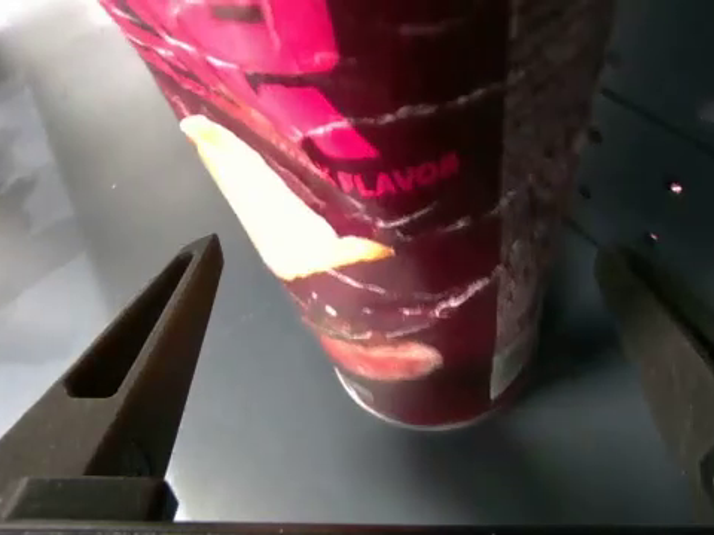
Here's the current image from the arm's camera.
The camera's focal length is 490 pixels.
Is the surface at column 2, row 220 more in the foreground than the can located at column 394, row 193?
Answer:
nope
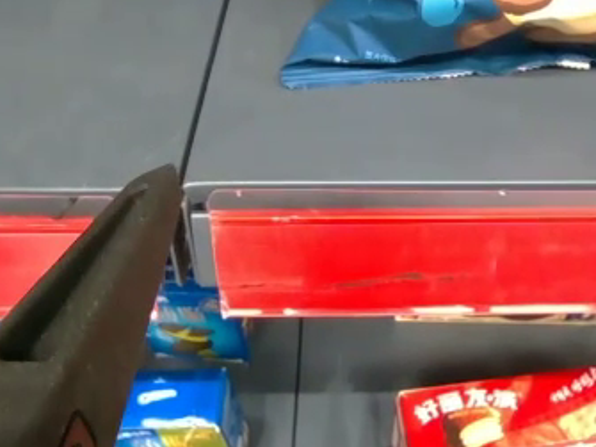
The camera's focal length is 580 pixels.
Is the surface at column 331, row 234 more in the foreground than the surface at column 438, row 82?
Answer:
yep
